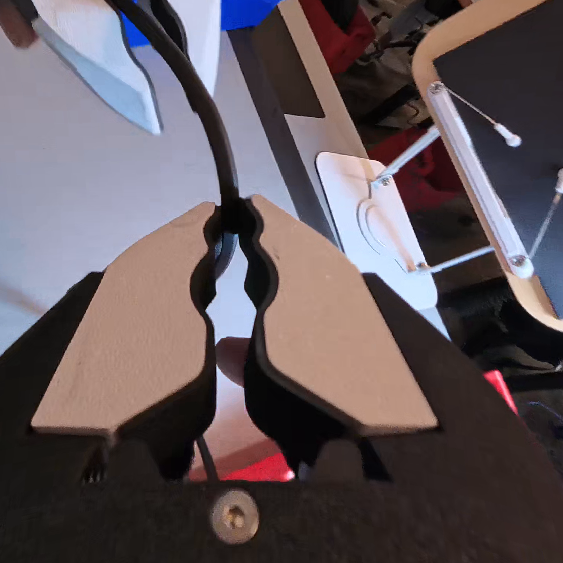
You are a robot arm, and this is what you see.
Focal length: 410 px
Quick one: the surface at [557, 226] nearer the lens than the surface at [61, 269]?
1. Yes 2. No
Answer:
2. No
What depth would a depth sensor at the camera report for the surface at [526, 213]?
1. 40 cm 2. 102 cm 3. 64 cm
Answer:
1. 40 cm
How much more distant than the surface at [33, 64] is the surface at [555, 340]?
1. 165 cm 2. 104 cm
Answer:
1. 165 cm
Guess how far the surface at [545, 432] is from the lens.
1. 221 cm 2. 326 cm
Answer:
1. 221 cm
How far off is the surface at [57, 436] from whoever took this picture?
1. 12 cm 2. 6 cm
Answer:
2. 6 cm
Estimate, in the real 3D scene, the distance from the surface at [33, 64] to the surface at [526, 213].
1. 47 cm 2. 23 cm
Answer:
1. 47 cm
